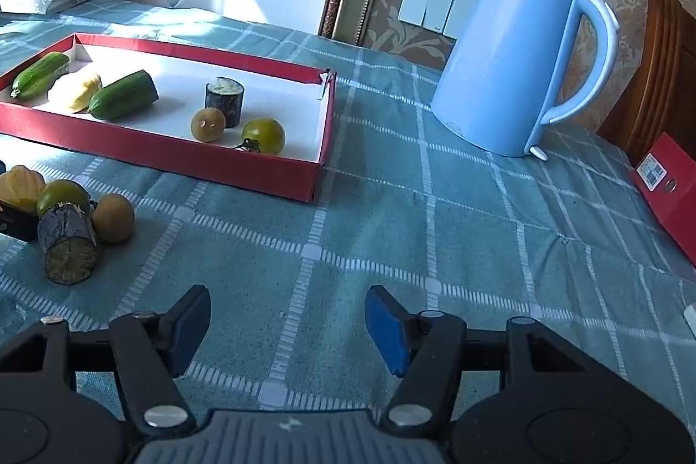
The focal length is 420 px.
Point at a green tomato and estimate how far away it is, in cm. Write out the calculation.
Pixel: (266, 131)
Edge pixels: (249, 121), (282, 148)
Span in the image = √((282 - 249)² + (148 - 121)²) = 43 px
True span ≈ 3.5 cm
Distance from the camera = focal length · true span / span in the image = 420 · 3.5 / 43 = 34.2 cm
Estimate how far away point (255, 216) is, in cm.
29.4
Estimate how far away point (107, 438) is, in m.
0.048
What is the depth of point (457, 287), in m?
0.275
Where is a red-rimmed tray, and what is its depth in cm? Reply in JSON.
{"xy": [293, 94], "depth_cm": 44.5}
